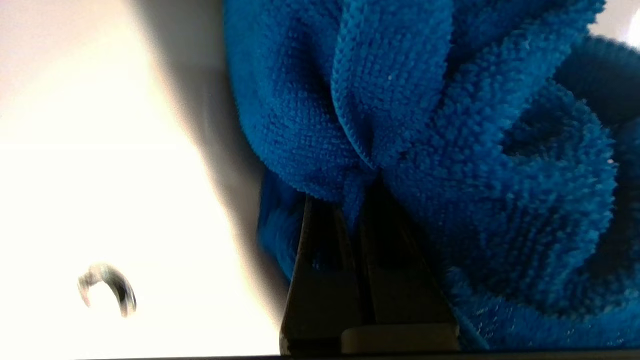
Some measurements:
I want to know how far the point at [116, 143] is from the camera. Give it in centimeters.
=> 13.8 centimeters.
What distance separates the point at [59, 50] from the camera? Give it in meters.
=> 0.116 meters.
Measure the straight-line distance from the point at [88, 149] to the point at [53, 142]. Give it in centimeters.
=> 1.3 centimeters.
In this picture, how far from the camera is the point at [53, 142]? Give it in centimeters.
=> 13.4 centimeters.
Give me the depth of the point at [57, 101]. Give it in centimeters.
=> 12.6 centimeters.
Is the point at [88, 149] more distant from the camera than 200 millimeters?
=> No.
